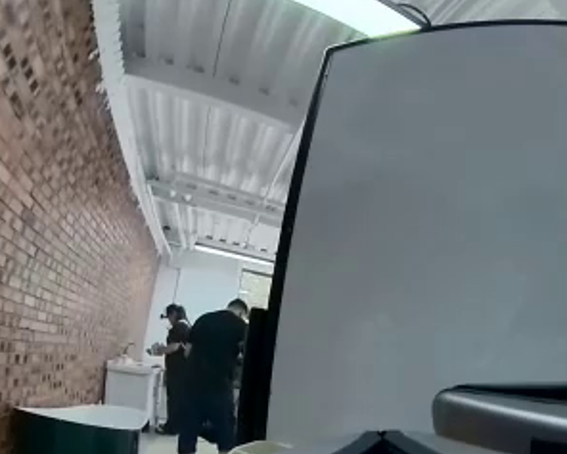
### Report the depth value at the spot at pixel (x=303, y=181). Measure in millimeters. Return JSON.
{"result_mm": 461}

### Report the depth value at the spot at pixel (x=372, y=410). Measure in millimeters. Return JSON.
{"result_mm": 252}

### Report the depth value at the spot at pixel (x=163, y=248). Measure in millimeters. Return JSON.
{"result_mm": 4611}

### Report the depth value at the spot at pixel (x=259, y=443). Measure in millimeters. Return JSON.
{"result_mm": 292}

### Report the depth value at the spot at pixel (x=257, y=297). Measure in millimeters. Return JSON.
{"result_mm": 4309}

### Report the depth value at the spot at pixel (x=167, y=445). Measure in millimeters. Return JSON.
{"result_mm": 2614}

